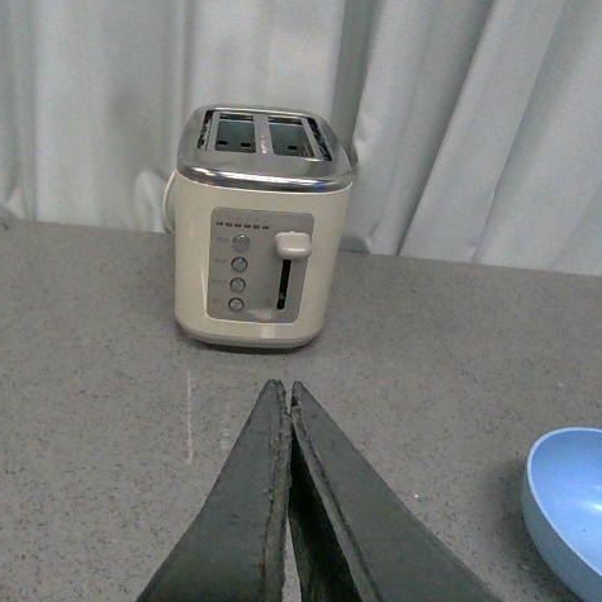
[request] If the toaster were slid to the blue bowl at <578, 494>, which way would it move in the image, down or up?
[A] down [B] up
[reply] [A] down
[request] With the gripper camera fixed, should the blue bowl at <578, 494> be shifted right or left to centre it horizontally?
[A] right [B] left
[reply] [B] left
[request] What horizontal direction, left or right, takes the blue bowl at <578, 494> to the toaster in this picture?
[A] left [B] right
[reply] [A] left
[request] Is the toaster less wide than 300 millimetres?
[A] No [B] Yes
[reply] [B] Yes
